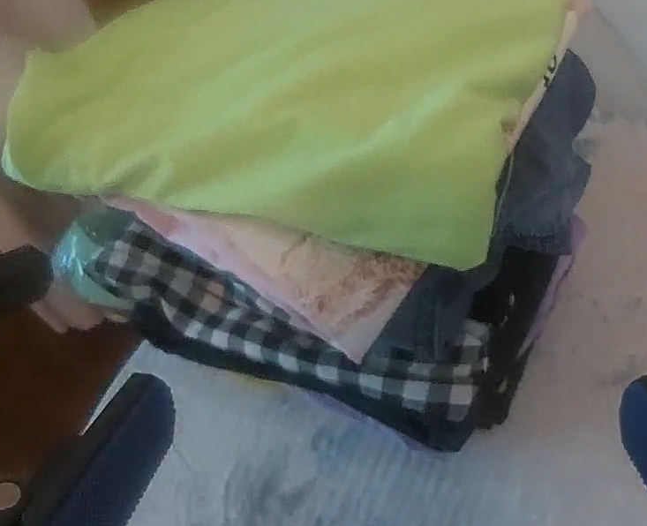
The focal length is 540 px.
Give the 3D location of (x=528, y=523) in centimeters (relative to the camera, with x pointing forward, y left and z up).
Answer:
(29.3, -12.1, -16.6)

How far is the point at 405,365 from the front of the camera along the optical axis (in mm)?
263

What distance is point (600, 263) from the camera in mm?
381

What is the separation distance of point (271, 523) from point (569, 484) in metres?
0.196

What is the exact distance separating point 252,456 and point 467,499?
15.2 centimetres

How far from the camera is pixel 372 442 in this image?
1.166 ft

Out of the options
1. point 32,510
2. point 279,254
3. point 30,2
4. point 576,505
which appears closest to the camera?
point 32,510

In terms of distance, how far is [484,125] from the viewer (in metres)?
0.192

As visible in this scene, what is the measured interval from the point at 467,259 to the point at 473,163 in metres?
0.037

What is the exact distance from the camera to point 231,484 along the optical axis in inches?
14.23

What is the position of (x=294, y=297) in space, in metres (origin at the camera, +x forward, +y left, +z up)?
(0.226, 0.012, -0.015)

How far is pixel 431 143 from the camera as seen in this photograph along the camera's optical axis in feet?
0.627

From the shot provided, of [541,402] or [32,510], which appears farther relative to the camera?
[541,402]

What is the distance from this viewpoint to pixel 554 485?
11.88 inches

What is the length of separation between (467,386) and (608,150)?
311 mm

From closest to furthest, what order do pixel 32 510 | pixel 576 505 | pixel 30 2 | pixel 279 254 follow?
pixel 32 510 → pixel 279 254 → pixel 576 505 → pixel 30 2

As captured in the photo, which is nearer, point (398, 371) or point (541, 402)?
point (398, 371)

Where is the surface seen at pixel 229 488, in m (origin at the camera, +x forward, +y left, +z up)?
(0.359, 0.069, -0.160)

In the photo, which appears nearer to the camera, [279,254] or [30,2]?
[279,254]

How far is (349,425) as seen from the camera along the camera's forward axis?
368mm

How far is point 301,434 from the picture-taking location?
0.373 meters

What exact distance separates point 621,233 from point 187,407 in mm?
373

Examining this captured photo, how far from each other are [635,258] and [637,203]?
59 mm
